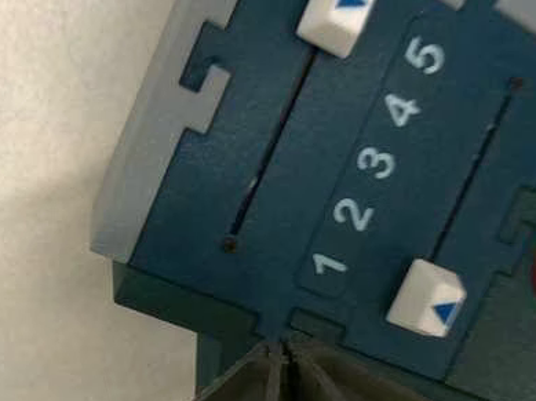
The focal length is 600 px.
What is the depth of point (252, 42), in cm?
14.8
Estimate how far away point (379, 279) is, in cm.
17.0
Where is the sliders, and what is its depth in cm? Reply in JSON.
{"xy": [425, 299], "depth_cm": 16.5}
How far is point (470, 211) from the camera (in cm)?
17.2
